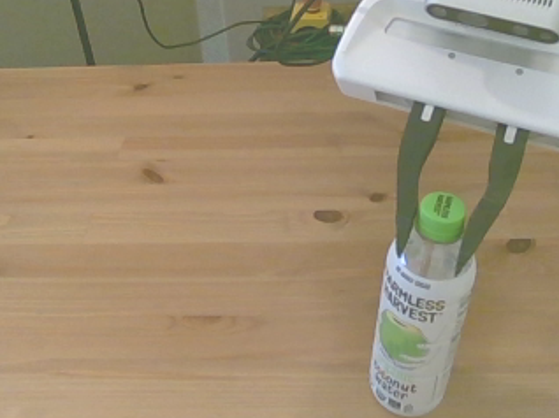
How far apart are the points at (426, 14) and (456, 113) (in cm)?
7.1
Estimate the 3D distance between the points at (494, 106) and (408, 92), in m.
0.056
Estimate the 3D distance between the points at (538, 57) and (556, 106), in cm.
3.7
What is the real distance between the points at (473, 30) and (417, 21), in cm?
3.9
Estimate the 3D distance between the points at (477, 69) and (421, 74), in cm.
3.7
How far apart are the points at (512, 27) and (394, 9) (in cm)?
8.1
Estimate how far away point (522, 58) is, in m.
0.453
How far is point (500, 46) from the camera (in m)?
0.459
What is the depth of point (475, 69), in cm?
45.4
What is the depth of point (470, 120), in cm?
47.3
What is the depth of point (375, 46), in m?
0.475
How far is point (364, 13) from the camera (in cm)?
48.0
